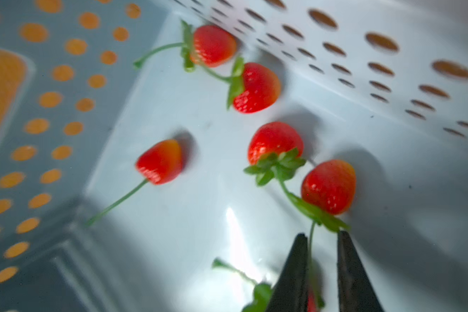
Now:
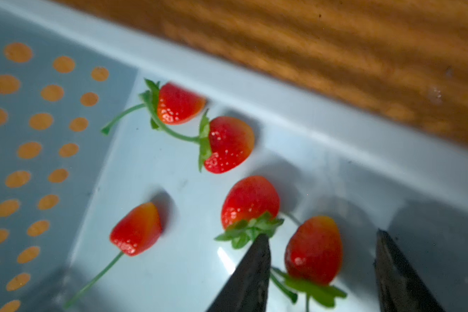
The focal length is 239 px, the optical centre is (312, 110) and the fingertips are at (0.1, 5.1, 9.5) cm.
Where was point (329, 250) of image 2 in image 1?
[343, 187]
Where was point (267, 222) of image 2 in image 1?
[293, 160]
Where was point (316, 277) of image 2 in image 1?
[327, 206]
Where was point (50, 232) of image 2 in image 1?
[71, 159]
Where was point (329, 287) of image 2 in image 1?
[336, 218]
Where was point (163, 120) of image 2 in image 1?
[197, 59]
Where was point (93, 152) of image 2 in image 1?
[118, 88]
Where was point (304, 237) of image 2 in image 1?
[325, 174]
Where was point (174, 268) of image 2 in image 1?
[191, 204]
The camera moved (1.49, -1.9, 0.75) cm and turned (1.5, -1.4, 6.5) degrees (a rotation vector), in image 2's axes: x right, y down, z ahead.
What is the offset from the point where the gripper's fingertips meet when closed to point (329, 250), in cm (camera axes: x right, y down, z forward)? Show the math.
In image 1: (343, 187)
Lens distortion: small
With the camera's turn undone = (343, 187) rotated by (-1.5, 1.4, -6.5) degrees = (358, 190)
Parallax in y = 190 - 250 = -60 px
Pixels from centre = 190 - 110 = 80 px
Depth = (focal length * move down - pixels from centre * move ahead) / parallax = (239 * (-1.9) - 80 * 0.75) / (-60) = (-454.1 - 60) / (-60) = -514.1 / (-60) = 8.6 cm
Right of the camera ≈ 0.6 cm
Down from the camera ≈ 4.7 cm
From the fingertips = (right, down, depth) - fingertips = (0.6, 4.7, 8.6) - (0.1, 5.1, 9.5) = (0.5, -0.4, -0.9) cm
If I closed now, would that point be between the fingertips? yes
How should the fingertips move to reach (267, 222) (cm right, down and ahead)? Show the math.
In image 1: (293, 160)
Lens distortion: small
With the camera's turn undone = (293, 160) rotated by (-1.5, 1.4, -6.5) degrees = (305, 168)
Parallax in y = 168 - 222 = -54 px
Pixels from centre = 168 - 110 = 58 px
Depth = (focal length * move down - pixels from centre * move ahead) / parallax = (239 * (-1.9) - 58 * 0.75) / (-54) = (-454.1 - 43.5) / (-54) = -497.6 / (-54) = 9.2 cm
Right of the camera ≈ -1.7 cm
Down from the camera ≈ 4.0 cm
From the fingertips = (right, down, depth) - fingertips = (-1.7, 4.0, 9.2) - (0.1, 5.1, 9.5) = (-1.8, -1.1, -0.3) cm
If I closed now, would that point be between the fingertips? maybe
